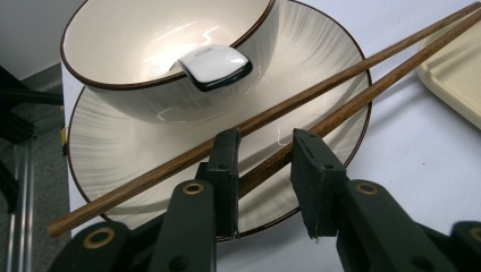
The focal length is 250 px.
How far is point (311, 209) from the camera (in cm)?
7.6
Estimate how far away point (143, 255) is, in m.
0.06
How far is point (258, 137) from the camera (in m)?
0.15
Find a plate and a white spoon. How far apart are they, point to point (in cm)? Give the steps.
Plate: at (318, 62), depth ≈ 16.6 cm
White spoon: at (212, 65), depth ≈ 7.3 cm
Difference in the image plane ≈ 6.7 cm
Depth difference = 16.6 − 7.3 = 9.3 cm
Distance = √(difference in the image plane² + depth difference²) = √(6.7² + 9.3²) = 11.5 cm
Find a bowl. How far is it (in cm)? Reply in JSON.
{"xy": [108, 34], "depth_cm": 14.9}
